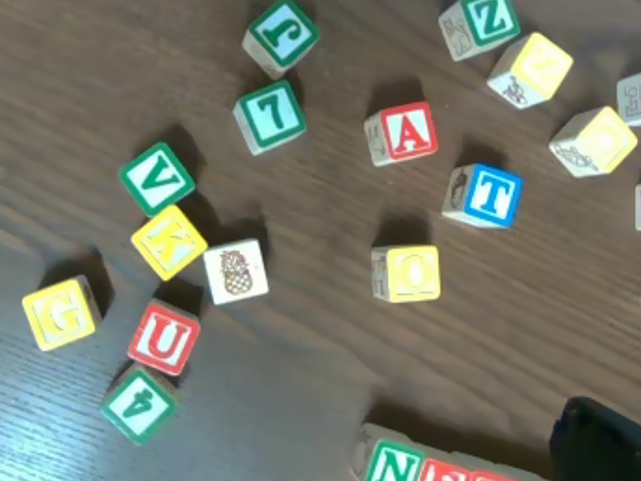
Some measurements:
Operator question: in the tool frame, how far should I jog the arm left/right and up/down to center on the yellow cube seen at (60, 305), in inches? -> 4.0 inches to the left and 4.1 inches down
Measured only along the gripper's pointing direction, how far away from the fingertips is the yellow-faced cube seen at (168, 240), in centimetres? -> 21.3 centimetres
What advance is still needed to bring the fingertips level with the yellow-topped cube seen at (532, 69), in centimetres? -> 28.2 centimetres
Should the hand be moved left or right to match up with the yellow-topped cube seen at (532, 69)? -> right
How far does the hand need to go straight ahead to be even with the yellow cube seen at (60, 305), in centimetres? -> 19.0 centimetres
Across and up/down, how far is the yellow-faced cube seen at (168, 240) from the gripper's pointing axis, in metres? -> 0.047 metres to the left and 0.079 metres down
